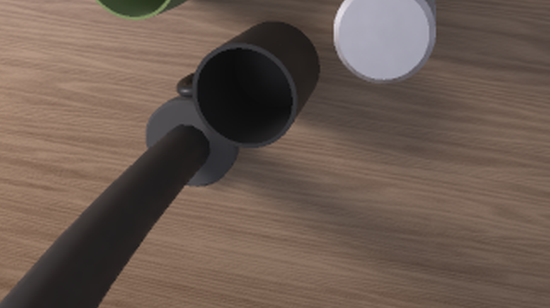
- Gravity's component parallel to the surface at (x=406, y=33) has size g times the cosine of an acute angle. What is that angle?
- 90°
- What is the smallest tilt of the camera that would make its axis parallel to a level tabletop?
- 62°
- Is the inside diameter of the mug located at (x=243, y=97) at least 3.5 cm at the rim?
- Yes
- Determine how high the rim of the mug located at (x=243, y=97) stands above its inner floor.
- 9.0 cm
